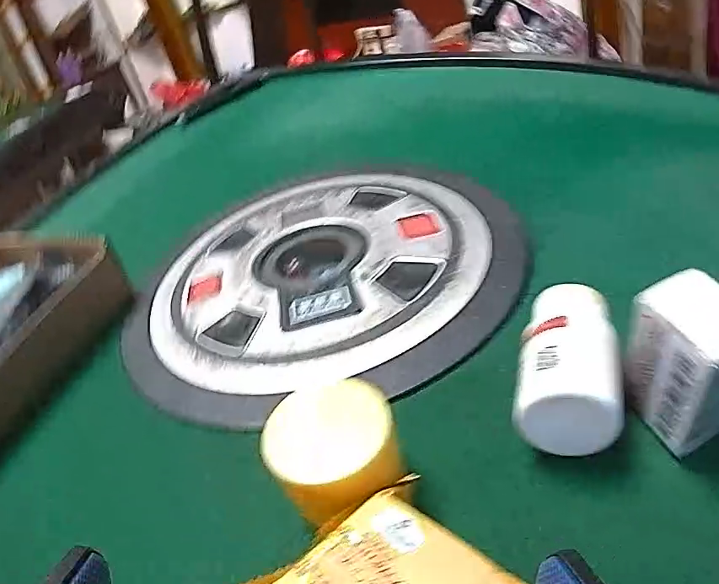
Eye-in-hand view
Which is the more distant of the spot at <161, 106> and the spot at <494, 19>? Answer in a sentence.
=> It's the spot at <161, 106>.
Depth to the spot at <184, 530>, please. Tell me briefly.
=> 0.16 m from the camera.
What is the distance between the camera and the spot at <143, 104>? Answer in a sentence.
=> It's about 2.90 m away.
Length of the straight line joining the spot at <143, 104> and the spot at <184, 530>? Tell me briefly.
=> About 3.28 m apart.
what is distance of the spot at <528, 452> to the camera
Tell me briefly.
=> Estimated at 0.16 m.
